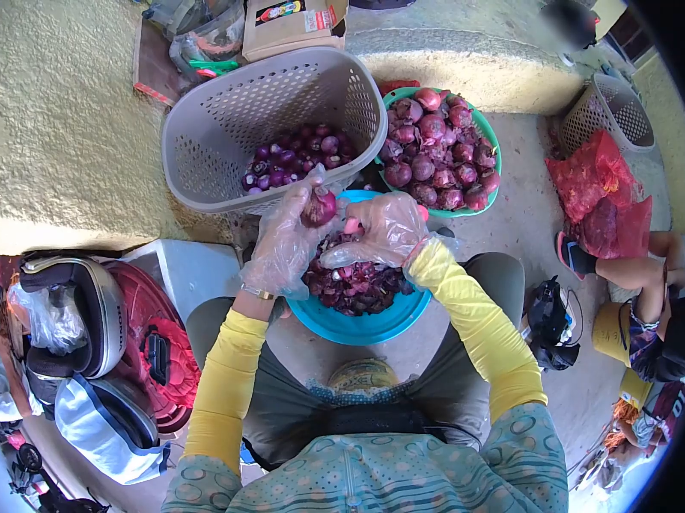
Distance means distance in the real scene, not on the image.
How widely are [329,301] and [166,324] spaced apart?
0.469 metres

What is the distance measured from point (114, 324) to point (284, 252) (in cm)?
33.4

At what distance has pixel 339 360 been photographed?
33.08 inches

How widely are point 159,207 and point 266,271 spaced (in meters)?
0.364

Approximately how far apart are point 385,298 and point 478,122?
552 millimetres

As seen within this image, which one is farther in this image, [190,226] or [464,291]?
[190,226]

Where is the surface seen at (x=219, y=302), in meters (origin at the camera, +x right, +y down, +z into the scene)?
(-0.201, 0.078, 0.399)

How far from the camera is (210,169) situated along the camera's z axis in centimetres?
61.3

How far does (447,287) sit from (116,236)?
52.9 cm

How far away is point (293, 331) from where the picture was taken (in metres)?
0.841

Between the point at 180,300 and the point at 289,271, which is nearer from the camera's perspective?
the point at 289,271

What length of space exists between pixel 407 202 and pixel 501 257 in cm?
19.7

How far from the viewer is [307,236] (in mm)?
357

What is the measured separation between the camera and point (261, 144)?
2.575 feet

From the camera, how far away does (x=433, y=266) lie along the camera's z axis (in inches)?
12.36

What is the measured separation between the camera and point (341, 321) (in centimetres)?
71.8

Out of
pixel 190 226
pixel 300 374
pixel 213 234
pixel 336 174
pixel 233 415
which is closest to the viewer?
pixel 233 415

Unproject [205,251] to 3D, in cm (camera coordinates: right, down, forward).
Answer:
(-37.8, -1.4, 66.5)

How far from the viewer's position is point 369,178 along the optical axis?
0.823 m

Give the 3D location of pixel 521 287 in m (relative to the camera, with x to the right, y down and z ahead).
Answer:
(0.282, 0.047, 0.342)

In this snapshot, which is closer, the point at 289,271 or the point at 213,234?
the point at 289,271

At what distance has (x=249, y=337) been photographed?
31.5 centimetres

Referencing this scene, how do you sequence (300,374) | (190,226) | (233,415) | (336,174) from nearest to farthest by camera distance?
(233,415) < (336,174) < (190,226) < (300,374)
